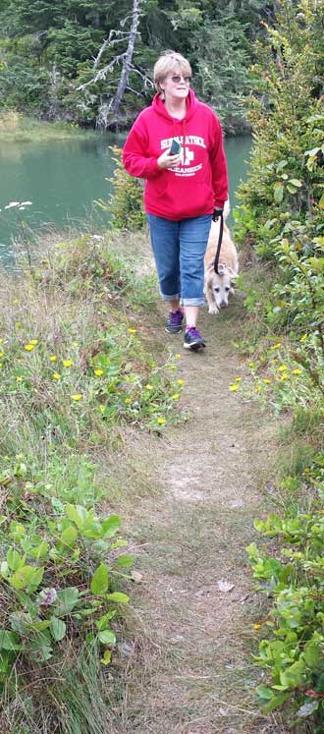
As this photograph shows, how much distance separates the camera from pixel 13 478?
104 inches

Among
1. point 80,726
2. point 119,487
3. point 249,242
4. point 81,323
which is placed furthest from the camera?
point 249,242

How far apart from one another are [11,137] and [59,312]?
81.4 ft

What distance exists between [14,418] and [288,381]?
5.54 feet

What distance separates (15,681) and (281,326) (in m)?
3.36

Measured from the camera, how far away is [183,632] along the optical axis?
2402 mm

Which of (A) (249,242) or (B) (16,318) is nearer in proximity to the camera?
(B) (16,318)

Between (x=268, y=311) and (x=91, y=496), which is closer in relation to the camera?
(x=91, y=496)

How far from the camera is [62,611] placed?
2129mm

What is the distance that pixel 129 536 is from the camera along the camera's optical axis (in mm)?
2840

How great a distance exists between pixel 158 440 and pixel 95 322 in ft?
4.25

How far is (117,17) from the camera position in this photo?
1168 inches

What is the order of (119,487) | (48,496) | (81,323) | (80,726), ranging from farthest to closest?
(81,323)
(119,487)
(48,496)
(80,726)

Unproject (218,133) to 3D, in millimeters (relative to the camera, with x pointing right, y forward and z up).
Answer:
(414, 4887, 1712)

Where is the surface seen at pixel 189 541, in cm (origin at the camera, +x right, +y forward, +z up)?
(12, 285, -75)

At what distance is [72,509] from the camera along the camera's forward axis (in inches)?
88.4

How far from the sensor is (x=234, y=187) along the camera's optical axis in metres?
15.9

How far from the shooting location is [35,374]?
3.83m

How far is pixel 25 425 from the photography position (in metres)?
3.31

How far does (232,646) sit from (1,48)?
3596cm

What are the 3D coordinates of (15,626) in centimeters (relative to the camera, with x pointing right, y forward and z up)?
(-45, 204, -79)

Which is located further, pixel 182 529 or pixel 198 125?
pixel 198 125

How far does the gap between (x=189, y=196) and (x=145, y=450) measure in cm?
212
